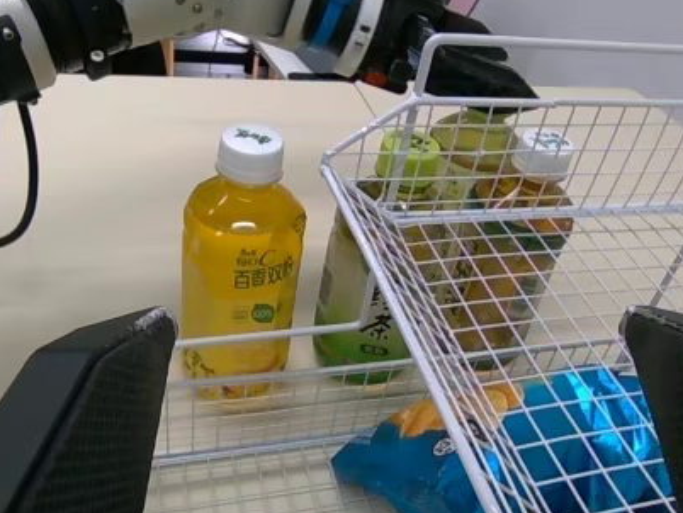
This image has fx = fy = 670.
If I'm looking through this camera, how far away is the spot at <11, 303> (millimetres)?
398 millimeters

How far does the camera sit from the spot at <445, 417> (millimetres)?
160 millimeters

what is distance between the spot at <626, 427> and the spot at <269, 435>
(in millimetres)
179 millimeters

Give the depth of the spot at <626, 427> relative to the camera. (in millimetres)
254 millimeters

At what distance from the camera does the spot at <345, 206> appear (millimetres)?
229 millimeters

